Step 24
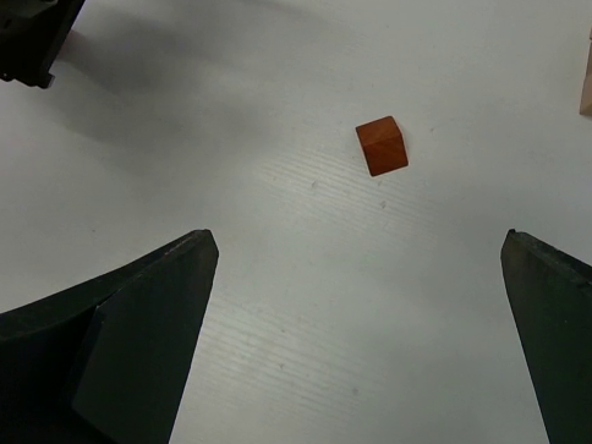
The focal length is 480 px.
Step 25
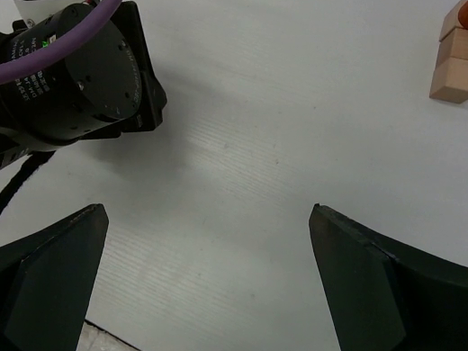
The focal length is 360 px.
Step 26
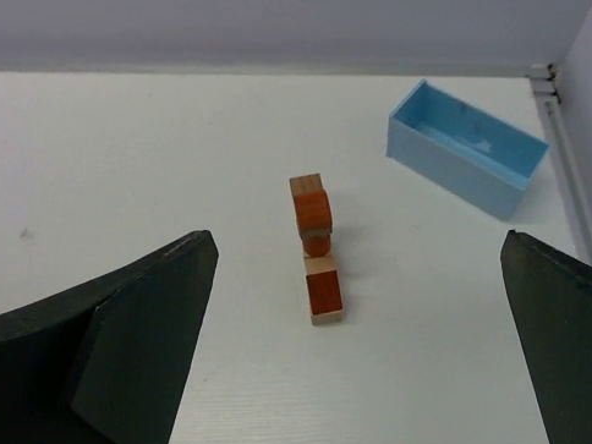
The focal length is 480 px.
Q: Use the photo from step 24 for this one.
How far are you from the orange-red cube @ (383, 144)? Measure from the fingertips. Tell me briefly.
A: Approximately 20.0 cm.
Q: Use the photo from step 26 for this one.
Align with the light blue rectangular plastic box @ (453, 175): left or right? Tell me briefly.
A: Right, judging by the image.
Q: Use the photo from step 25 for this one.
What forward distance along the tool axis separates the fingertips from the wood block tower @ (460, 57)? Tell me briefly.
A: 20.3 cm or so.
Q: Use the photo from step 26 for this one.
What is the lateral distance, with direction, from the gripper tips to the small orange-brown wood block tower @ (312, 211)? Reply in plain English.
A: 3.8 cm to the left to line up with the small orange-brown wood block tower @ (312, 211).
